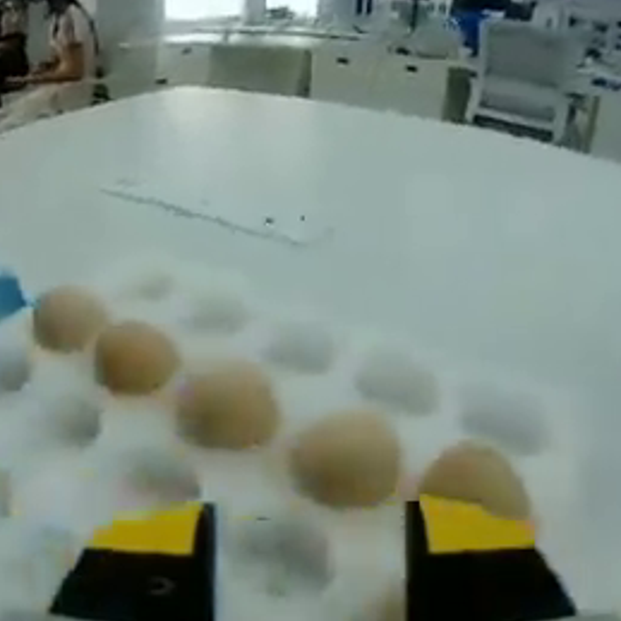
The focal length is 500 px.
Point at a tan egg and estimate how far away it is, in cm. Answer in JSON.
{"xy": [344, 461], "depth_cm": 16.0}
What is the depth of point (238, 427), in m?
0.18
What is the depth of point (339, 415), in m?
0.17
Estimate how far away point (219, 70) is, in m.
3.02
